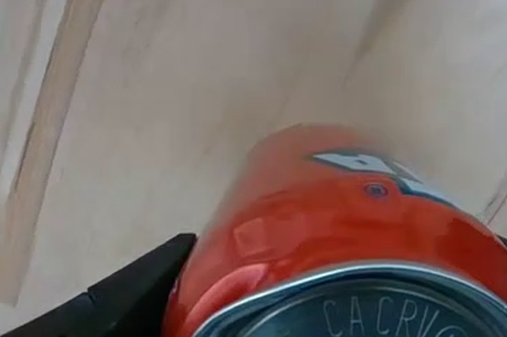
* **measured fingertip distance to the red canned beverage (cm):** 4.8
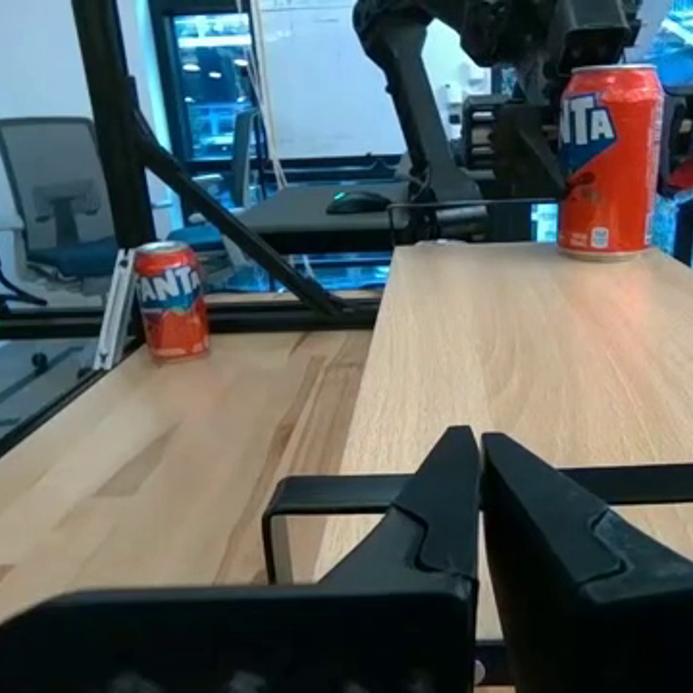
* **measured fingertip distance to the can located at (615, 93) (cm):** 33.9
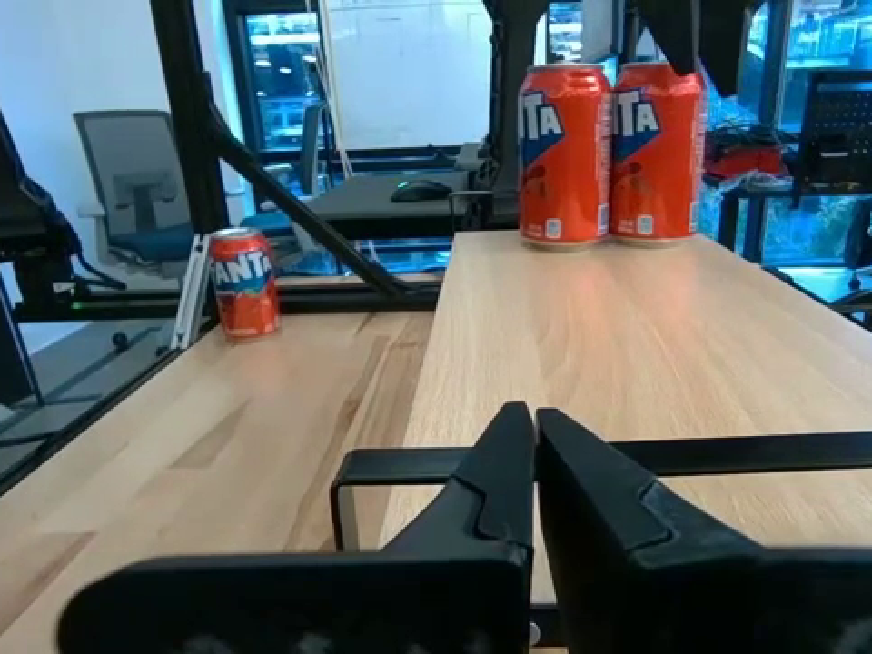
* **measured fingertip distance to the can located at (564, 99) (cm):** 33.1
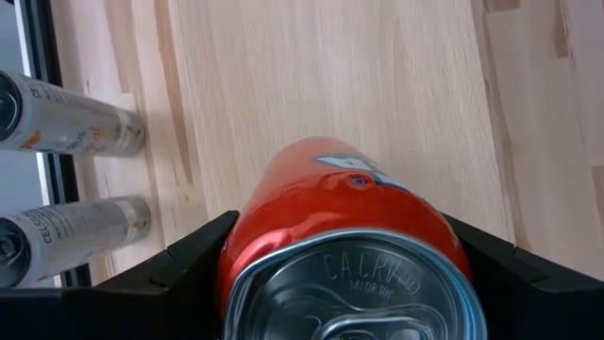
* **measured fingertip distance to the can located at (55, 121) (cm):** 24.2
